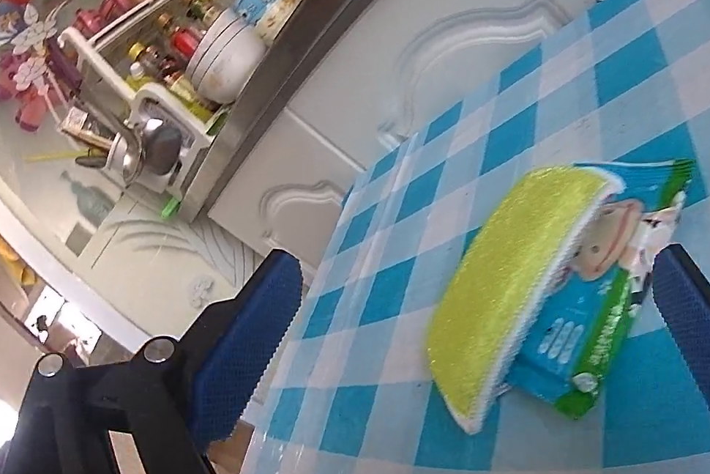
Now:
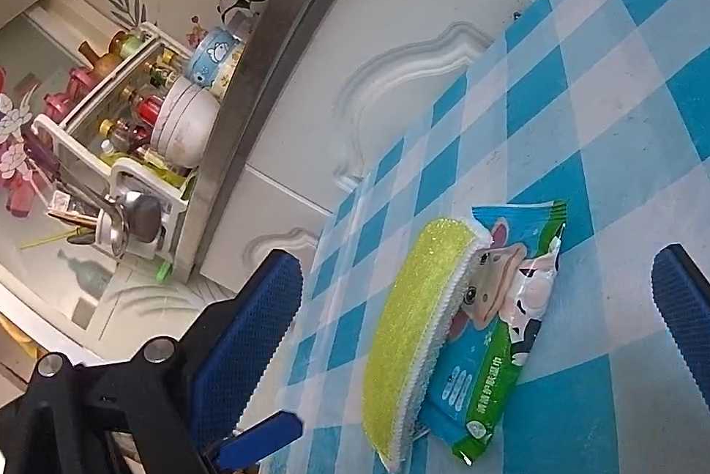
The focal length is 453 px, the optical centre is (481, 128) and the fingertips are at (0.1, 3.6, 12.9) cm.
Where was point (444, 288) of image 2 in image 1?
[567, 231]
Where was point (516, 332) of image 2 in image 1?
[636, 281]
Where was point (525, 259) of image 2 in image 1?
[645, 212]
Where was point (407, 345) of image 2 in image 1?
[516, 290]
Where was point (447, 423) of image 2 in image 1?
[542, 377]
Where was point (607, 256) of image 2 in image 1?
out of view
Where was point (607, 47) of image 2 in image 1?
[709, 34]
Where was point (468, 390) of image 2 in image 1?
[577, 341]
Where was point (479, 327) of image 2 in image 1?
[589, 278]
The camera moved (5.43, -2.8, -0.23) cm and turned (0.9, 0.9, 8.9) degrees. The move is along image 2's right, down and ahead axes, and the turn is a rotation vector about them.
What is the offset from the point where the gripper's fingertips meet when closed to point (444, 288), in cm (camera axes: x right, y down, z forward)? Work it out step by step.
In image 1: (567, 231)
Lens distortion: small
Without the rotation = (567, 231) rotated by (-0.9, -0.9, -8.9) degrees = (575, 224)
Shift in x = 575 - 444 = 131 px
Pixels from centre = 575 - 481 = 94 px
Depth = (focal length * move right - pixels from centre * move ahead) / shift = (453 * 5.43 - 94 * (-0.23)) / 131 = (2459.79 - (-21.62)) / 131 = 2481.41 / 131 = 18.9 cm
Right of the camera: about -1.6 cm
Down from the camera: about 7.0 cm
From the fingertips = (right, down, depth) - fingertips = (-1.6, 7.0, 18.9) - (0.1, 3.6, 12.9) = (-1.7, 3.4, 6.0) cm
Would the fingertips close on that exact spot? no
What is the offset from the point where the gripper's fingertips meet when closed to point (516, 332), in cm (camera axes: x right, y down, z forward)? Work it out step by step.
In image 1: (636, 281)
Lens distortion: too large to triangulate
Estimated depth: about 16.8 cm
Right of the camera: about 1.4 cm
Down from the camera: about 8.2 cm
From the fingertips = (right, down, depth) - fingertips = (1.4, 8.2, 16.8) - (0.1, 3.6, 12.9) = (1.3, 4.6, 3.9) cm
Would the fingertips close on that exact spot? no
